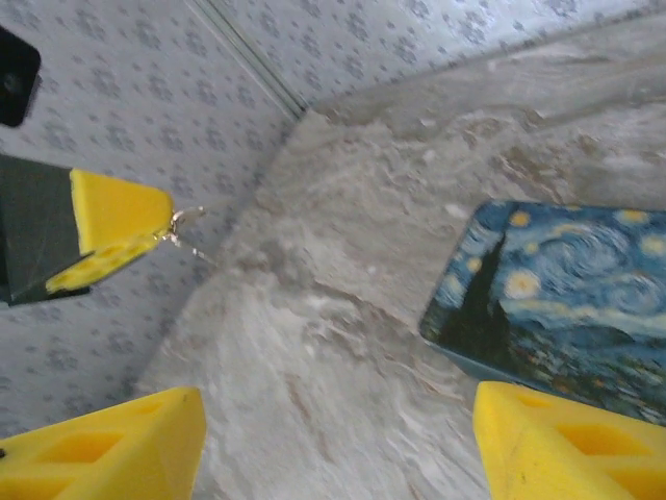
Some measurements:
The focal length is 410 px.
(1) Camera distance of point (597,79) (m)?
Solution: 0.421 meters.
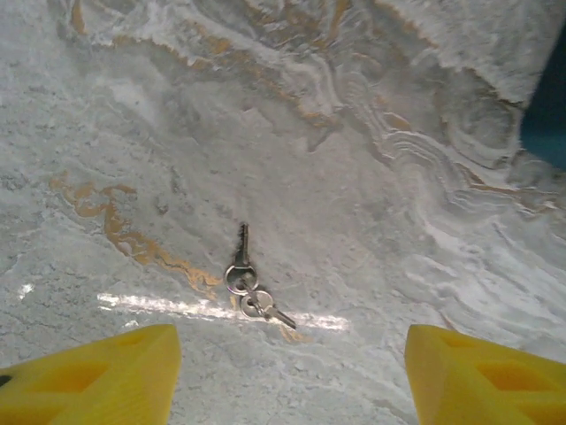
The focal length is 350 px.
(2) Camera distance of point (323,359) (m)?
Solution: 0.171 meters.
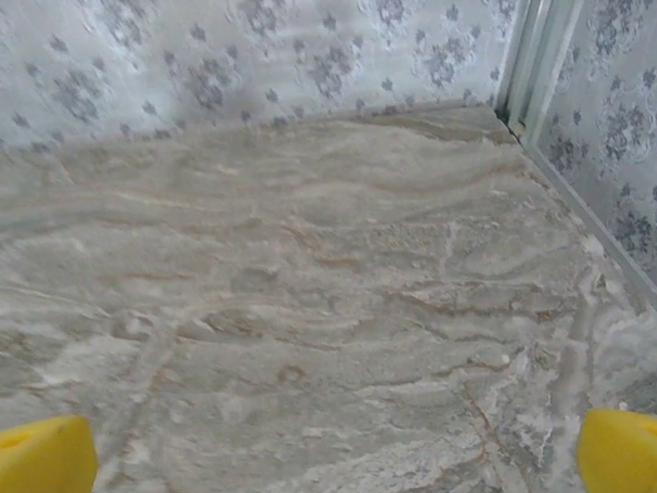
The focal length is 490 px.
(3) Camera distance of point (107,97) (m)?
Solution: 0.400 meters.
